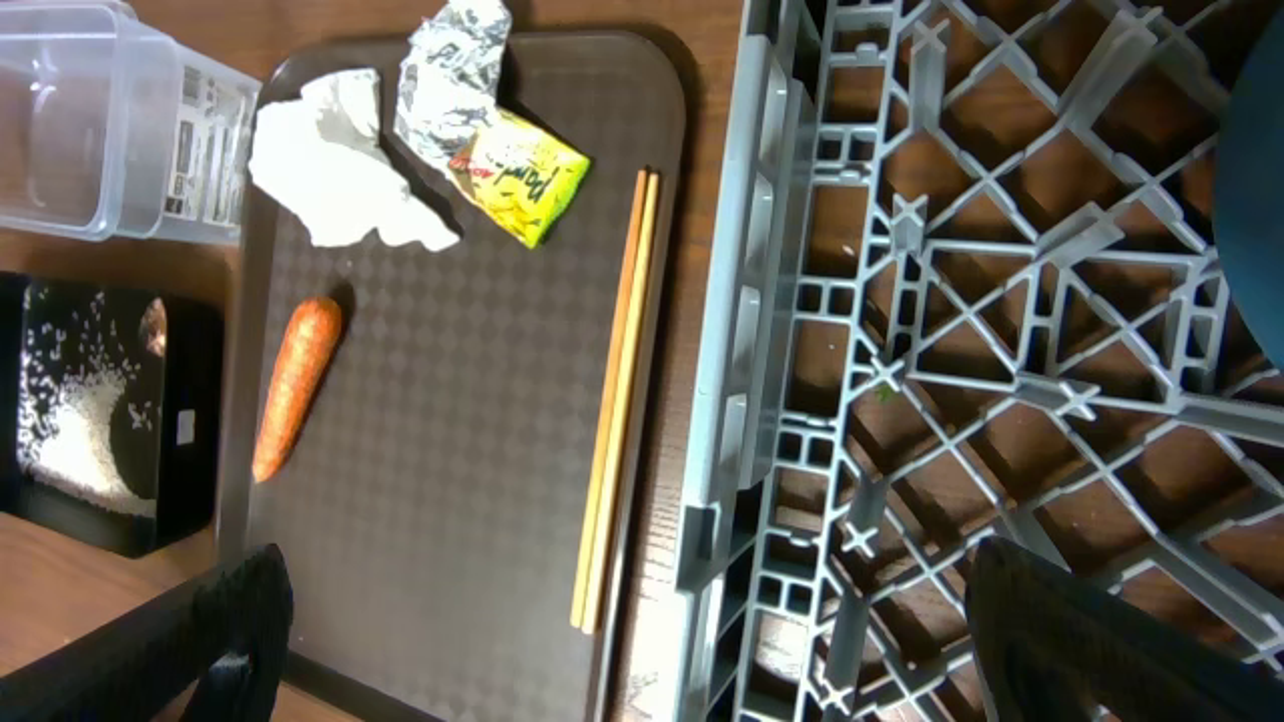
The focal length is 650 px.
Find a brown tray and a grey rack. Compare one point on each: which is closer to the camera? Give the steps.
Brown tray: pixel (416, 510), depth ≈ 38.9 cm
Grey rack: pixel (795, 153), depth ≈ 26.4 cm
Comparison: 26.4 < 38.9
Answer: grey rack
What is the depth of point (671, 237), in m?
0.325
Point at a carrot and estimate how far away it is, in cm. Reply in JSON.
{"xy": [313, 327], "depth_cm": 38.8}
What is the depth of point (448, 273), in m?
0.378
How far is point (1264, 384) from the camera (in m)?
0.228
